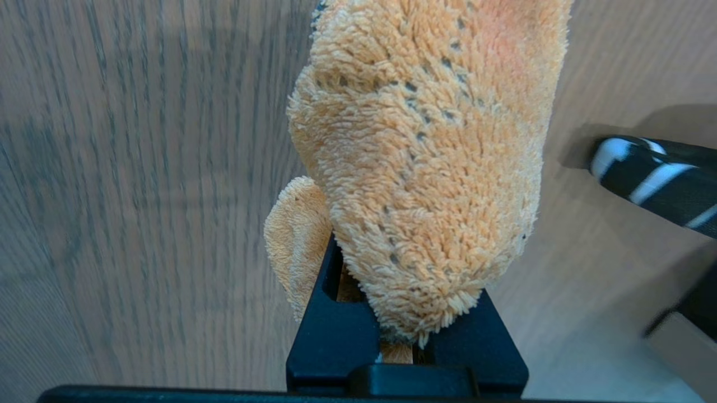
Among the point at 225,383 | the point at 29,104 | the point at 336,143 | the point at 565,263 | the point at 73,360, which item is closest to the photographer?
the point at 336,143

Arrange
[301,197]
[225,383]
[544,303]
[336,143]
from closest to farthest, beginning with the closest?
1. [336,143]
2. [301,197]
3. [225,383]
4. [544,303]

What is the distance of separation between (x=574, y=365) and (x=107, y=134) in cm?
56.1

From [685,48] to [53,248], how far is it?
415mm

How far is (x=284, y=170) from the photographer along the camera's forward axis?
0.710 ft

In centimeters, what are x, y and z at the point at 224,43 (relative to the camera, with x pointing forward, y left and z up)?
(17.1, 6.3, 7.6)

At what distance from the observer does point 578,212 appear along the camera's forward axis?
0.298 metres

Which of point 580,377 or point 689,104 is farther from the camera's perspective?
point 580,377

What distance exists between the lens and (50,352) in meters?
0.238

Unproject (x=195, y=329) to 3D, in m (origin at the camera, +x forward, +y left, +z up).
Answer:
(0.264, 0.119, -0.095)

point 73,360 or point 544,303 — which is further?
point 544,303

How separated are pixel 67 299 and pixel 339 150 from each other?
23.5cm

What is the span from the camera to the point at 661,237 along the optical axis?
354mm

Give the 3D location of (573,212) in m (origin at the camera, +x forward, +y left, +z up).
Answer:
(0.296, -0.182, -0.010)

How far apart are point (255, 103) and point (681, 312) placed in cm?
53.7

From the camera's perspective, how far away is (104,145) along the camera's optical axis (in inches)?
7.10

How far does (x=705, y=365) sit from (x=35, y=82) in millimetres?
625

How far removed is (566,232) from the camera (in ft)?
1.010

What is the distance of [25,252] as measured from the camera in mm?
197

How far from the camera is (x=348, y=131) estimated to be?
79 mm

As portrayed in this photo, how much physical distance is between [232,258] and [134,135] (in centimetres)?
9.7

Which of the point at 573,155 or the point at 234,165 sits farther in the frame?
the point at 573,155

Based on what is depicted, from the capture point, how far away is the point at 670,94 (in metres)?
0.251
